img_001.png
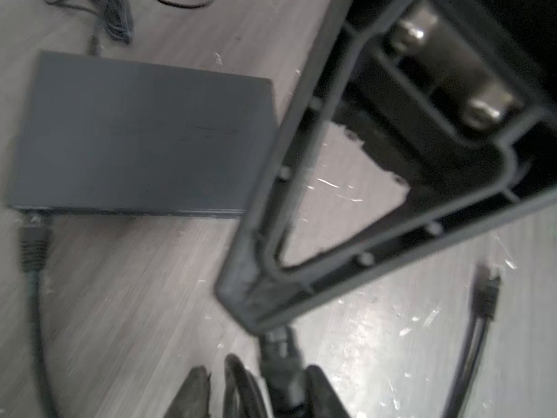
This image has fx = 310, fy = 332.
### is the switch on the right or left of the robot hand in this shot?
left

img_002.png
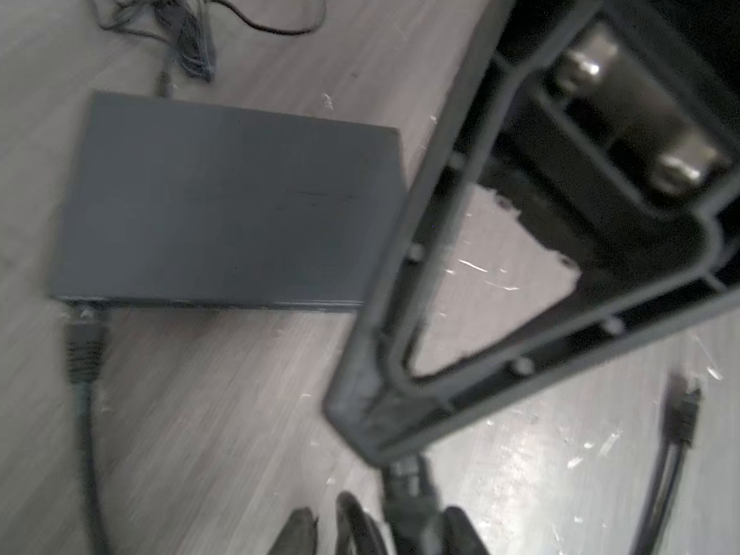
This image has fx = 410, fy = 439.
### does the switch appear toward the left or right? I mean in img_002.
left

